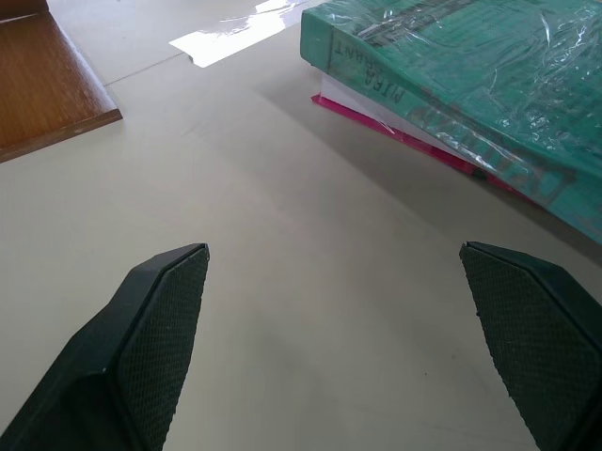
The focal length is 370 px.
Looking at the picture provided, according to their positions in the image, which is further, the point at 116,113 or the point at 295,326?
the point at 116,113

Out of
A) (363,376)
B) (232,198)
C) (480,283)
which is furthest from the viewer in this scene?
(232,198)

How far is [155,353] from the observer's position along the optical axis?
0.066 meters

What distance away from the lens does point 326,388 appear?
0.403 ft

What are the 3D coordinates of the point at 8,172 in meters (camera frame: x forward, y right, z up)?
(0.180, -0.144, 0.027)

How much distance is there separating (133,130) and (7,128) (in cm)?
6.9

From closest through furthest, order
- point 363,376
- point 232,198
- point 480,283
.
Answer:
point 480,283 < point 363,376 < point 232,198

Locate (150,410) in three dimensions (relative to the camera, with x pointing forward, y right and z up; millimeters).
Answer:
(65, -26, -32)

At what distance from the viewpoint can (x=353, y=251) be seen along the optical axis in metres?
0.158

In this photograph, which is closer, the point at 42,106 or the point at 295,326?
the point at 295,326

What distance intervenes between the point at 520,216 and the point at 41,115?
25.8 centimetres

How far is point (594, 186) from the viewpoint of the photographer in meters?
0.120

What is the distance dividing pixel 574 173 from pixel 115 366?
14.3cm

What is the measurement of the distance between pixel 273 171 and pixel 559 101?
126mm

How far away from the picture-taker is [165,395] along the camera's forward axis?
0.232 ft

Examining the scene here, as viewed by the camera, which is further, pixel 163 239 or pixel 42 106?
pixel 42 106

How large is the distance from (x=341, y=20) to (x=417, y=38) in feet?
0.122

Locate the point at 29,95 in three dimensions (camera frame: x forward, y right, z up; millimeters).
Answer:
(216, -160, 78)

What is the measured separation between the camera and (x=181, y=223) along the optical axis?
16.4 cm

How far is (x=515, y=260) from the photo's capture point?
0.262 feet

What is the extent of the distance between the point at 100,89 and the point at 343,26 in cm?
14.7

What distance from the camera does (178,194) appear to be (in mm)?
175

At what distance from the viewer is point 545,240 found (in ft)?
0.538
